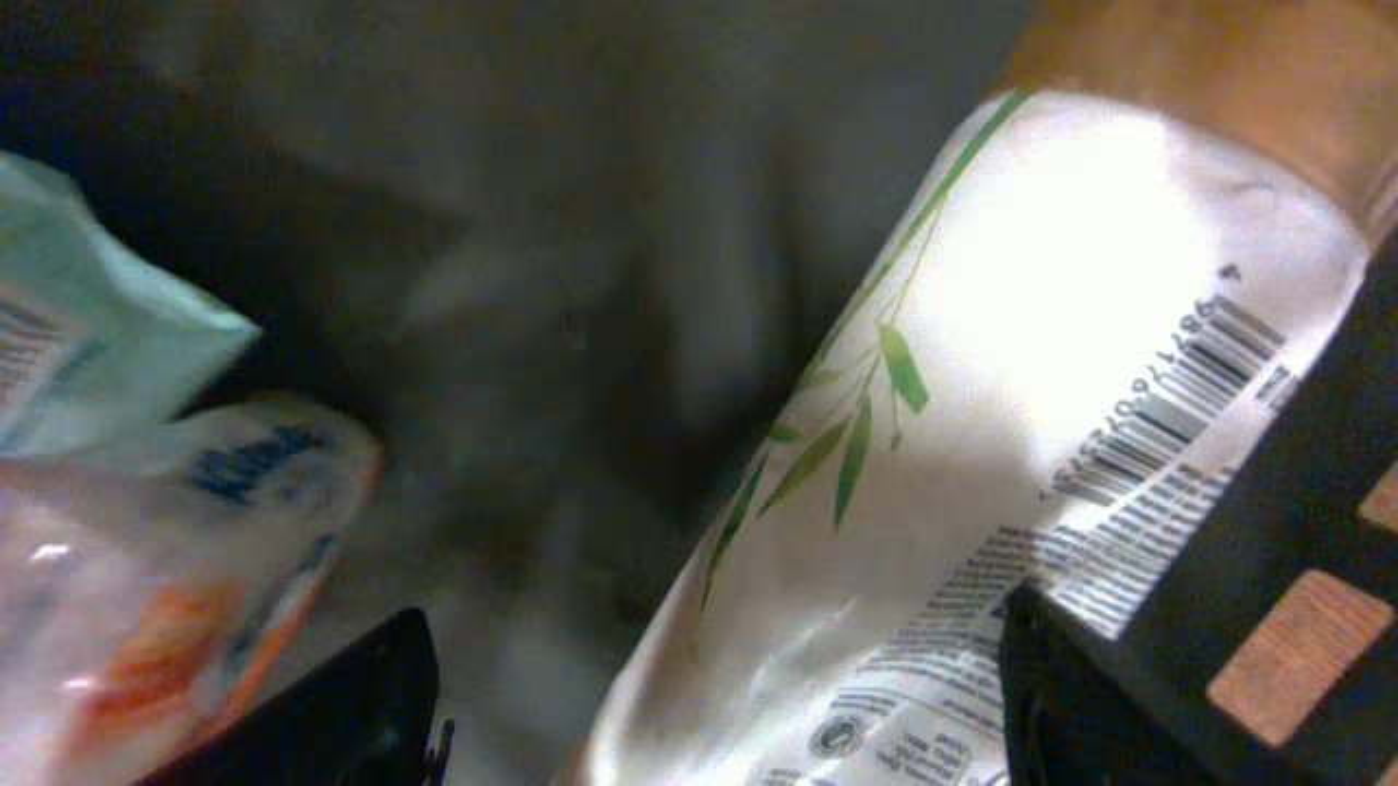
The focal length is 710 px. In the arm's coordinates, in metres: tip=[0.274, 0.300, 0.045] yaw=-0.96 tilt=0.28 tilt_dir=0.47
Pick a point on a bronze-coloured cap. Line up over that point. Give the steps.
Bronze-coloured cap: pixel (1270, 68)
Where the gripper would land: (692, 644)
Offset right in the picture: about 0.054 m
Offset up in the picture: about 0.070 m
Picture right, in the arm's axes = (cos(yaw), sin(yaw)) = (cos(-0.96), sin(-0.96)) = (0.574, -0.819)
Picture up, in the arm's axes = (-sin(yaw), cos(yaw)) = (0.819, 0.574)
Move = offset right * picture right + offset up * picture up = 0.054 * (0.574, -0.819) + 0.070 * (0.819, 0.574) = (0.088, -0.004) m
Goal = tip + move = (0.274, 0.300) + (0.088, -0.004) = (0.362, 0.296) m
Length of the move = sqrt(0.088^2 + (-0.004)^2) = 0.088 m
Lined up to begin with (within 0.02 m)? 0.088 >= 0.02, so no
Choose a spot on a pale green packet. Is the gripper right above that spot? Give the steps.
Pale green packet: pixel (119, 339)
Where the gripper would land: (692, 644)
Offset right in the picture: about -0.072 m
Offset up in the picture: about 0.040 m
Picture right, in the arm's axes = (cos(yaw), sin(yaw)) = (cos(-0.96), sin(-0.96)) = (0.574, -0.819)
Picture up, in the arm's axes = (-sin(yaw), cos(yaw)) = (0.819, 0.574)
Move = offset right * picture right + offset up * picture up = -0.072 * (0.574, -0.819) + 0.040 * (0.819, 0.574) = (-0.009, 0.082) m
Goal = tip + move = (0.274, 0.300) + (-0.009, 0.082) = (0.265, 0.382) m
Length of the move = sqrt((-0.009)^2 + 0.082^2) = 0.082 m
Lined up (within 0.02 m)? 0.082 >= 0.02, so no
